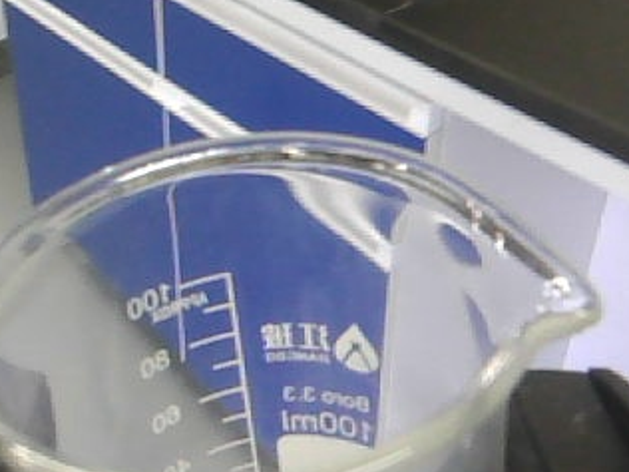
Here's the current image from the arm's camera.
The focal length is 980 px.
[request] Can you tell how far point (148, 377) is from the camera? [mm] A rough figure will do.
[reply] 139 mm
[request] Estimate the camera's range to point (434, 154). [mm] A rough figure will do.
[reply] 852 mm
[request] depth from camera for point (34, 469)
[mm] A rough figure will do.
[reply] 95 mm
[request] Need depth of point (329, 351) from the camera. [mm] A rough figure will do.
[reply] 146 mm
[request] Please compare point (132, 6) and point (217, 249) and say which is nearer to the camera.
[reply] point (217, 249)
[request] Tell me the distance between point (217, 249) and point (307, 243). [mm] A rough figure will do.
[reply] 13 mm
